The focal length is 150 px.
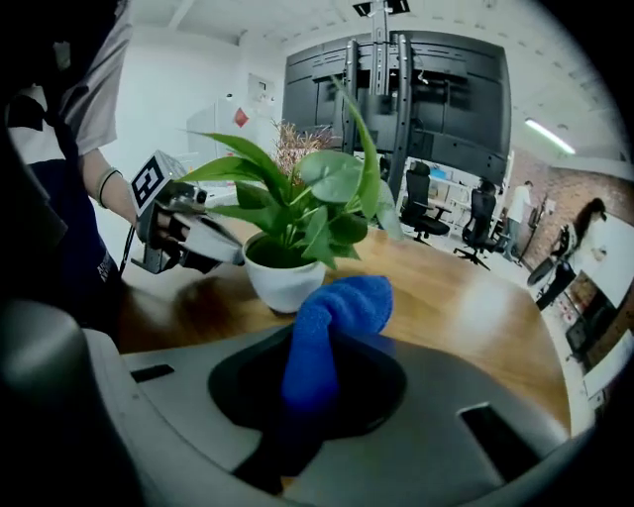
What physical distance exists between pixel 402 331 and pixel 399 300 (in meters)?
0.055

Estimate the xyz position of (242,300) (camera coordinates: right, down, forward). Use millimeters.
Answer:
(-105, 66, 199)

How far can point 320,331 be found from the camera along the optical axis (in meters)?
0.083

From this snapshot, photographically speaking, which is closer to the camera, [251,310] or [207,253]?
[207,253]

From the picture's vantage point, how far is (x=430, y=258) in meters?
0.315

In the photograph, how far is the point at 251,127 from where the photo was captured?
1.165 meters

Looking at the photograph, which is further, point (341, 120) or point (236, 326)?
point (341, 120)

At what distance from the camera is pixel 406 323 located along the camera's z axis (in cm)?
17.5

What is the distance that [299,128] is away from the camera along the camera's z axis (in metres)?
0.700

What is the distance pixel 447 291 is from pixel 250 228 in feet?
1.632

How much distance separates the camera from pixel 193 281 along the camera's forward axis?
221 millimetres

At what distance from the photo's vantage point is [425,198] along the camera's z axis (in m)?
1.577

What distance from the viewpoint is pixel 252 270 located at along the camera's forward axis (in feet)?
0.478

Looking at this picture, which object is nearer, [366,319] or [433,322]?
[366,319]

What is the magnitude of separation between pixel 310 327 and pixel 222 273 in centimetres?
23.0

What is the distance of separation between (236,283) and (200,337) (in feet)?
0.328

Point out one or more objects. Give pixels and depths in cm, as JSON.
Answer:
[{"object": "white round ceramic flower pot", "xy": [282, 284], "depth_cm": 14.7}, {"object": "bunched blue cloth", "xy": [335, 322], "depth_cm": 9.5}]

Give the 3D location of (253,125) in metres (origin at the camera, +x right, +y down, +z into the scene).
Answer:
(-0.628, -1.317, 1.174)
